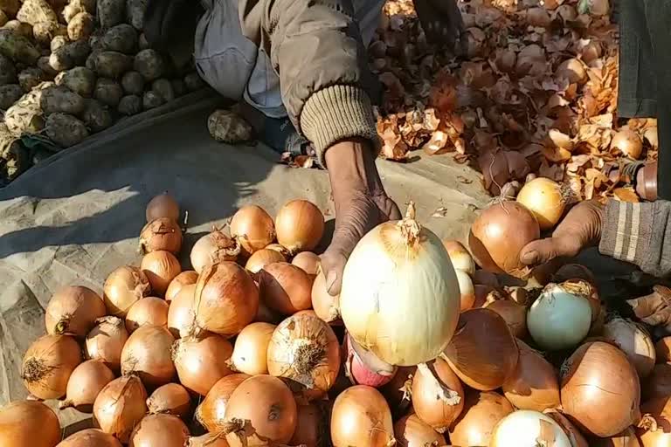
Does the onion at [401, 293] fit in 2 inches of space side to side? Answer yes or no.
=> No.
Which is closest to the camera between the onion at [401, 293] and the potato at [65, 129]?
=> onion
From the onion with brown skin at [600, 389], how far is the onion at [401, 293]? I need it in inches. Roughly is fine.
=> 10
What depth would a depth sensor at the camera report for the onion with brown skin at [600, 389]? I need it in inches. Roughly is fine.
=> 38
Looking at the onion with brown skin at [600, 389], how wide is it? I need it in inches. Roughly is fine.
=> 3
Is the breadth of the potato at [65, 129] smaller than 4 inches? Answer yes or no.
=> Yes.
